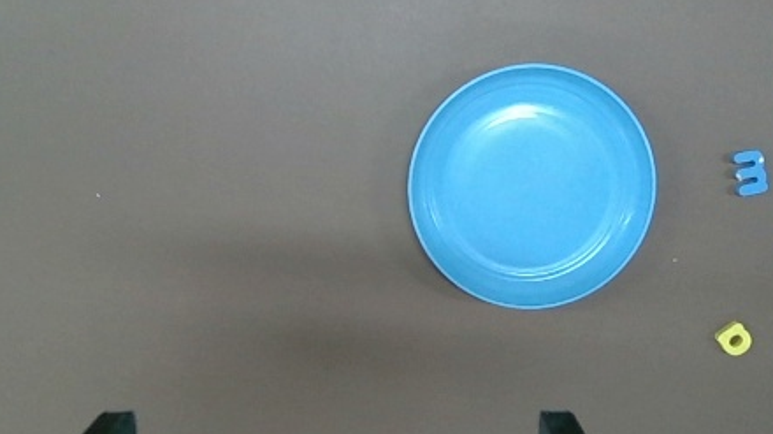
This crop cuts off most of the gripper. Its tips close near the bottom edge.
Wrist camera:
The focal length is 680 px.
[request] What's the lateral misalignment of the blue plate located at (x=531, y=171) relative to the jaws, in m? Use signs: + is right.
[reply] 0.131
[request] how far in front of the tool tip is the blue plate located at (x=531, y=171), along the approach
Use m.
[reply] 0.399
